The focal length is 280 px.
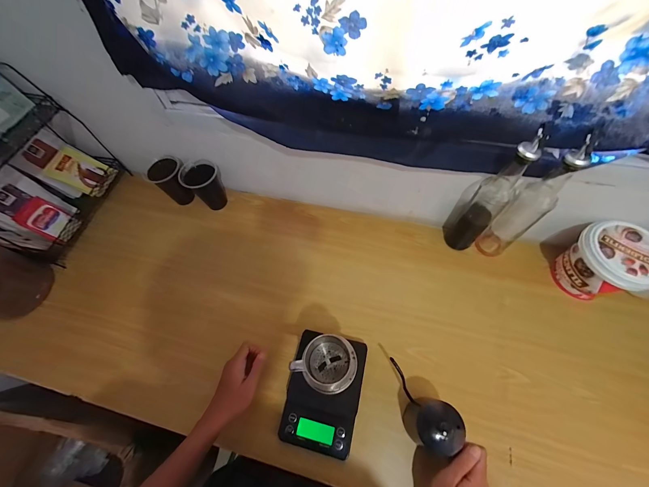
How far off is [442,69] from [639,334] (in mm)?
633

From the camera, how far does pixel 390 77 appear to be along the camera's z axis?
1.304 feet

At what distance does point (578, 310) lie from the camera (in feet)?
1.850

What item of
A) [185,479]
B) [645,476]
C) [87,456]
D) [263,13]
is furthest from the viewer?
[87,456]

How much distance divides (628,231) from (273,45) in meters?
0.692

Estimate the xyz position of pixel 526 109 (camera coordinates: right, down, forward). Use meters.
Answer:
(0.304, -0.202, 0.420)

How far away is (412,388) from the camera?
0.527m

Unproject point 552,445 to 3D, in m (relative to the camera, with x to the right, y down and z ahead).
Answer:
(0.396, 0.351, 0.483)

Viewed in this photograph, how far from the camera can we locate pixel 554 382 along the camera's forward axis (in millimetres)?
525

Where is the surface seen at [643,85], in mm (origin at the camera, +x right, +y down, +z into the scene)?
(398, -197, 348)

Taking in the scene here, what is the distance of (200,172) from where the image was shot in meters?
0.660

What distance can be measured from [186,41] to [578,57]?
527 millimetres

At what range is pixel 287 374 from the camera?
1.820ft

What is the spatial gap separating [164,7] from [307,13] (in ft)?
0.672

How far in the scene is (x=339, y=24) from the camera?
34.1 centimetres

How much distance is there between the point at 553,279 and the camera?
23.67 inches

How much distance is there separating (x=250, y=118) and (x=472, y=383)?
640 millimetres

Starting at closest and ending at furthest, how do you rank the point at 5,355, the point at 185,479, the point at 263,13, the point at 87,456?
the point at 263,13
the point at 185,479
the point at 5,355
the point at 87,456

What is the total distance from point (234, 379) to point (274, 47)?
52.8 cm

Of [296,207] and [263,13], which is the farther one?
[296,207]

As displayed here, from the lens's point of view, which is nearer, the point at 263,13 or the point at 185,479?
the point at 263,13

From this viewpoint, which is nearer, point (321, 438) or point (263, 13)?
point (263, 13)

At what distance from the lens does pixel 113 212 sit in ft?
2.522
